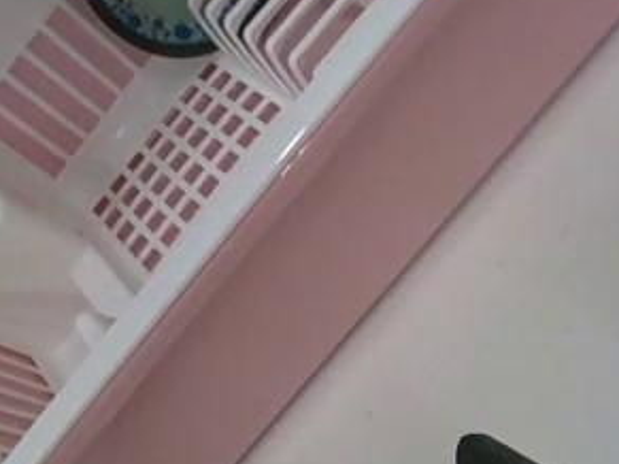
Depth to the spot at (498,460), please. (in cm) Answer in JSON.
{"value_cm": 12.6}
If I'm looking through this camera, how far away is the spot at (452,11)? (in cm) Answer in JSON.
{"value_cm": 35.1}
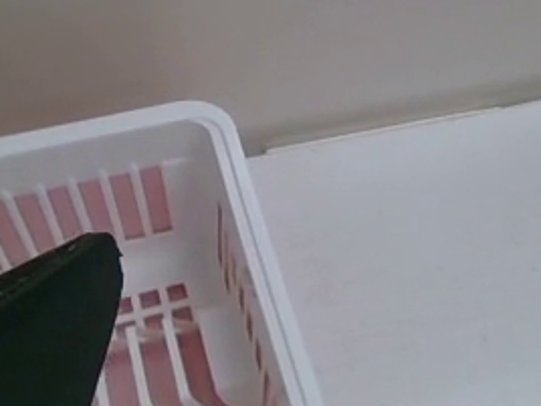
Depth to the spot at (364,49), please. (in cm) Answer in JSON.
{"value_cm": 62.7}
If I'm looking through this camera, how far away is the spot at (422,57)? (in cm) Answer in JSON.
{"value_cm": 65.0}
